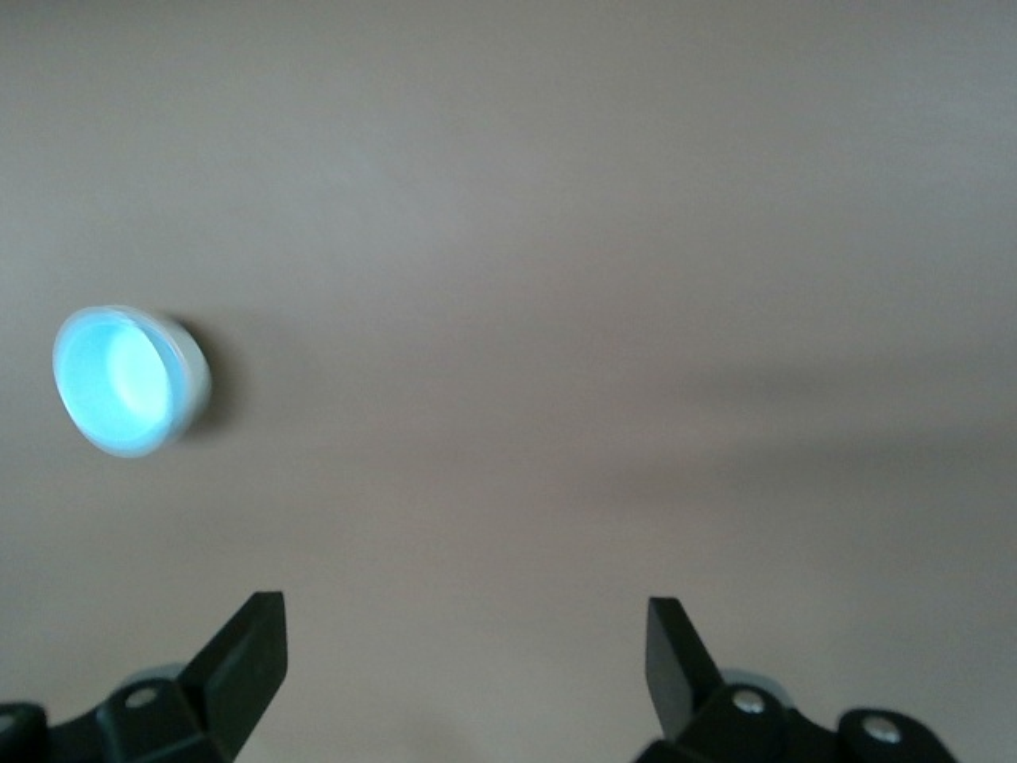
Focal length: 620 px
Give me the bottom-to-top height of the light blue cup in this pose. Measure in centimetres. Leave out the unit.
5
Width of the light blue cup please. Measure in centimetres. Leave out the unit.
13
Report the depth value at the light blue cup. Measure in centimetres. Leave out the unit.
59
